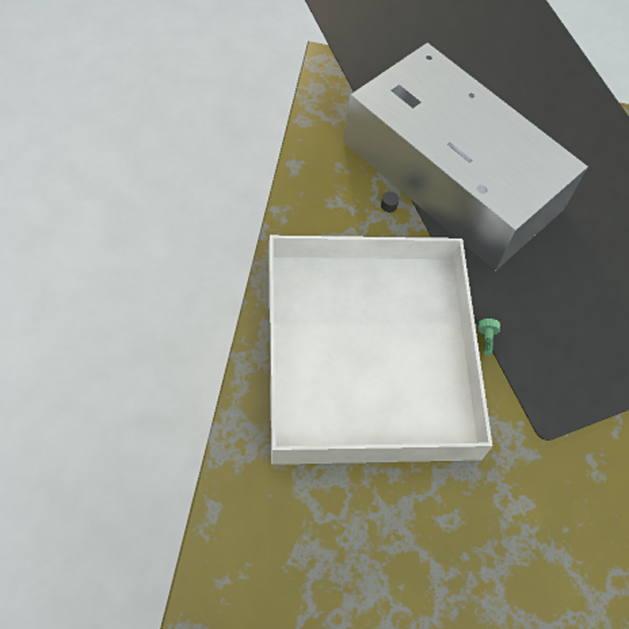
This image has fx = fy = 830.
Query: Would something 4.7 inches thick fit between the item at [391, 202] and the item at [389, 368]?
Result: No.
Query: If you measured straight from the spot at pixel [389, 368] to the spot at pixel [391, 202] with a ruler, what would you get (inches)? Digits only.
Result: 7.0
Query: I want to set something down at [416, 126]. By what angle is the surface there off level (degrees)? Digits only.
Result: 0
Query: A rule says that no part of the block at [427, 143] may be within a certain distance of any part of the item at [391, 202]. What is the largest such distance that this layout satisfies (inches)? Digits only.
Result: 0.5
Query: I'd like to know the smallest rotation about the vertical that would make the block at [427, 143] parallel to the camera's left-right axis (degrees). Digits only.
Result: 46
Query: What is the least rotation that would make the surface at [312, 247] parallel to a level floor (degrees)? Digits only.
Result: 90
